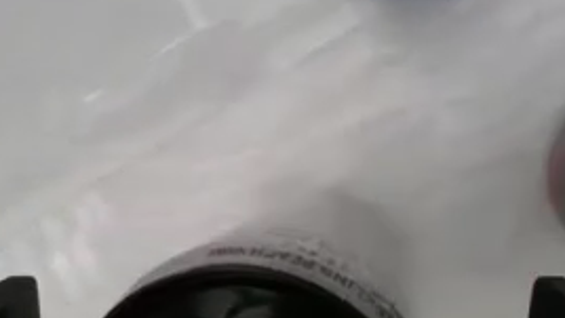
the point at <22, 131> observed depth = 26.4 cm.
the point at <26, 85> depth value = 26.4 cm.
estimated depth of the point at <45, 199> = 26.4 cm.
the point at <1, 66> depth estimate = 26.5 cm.
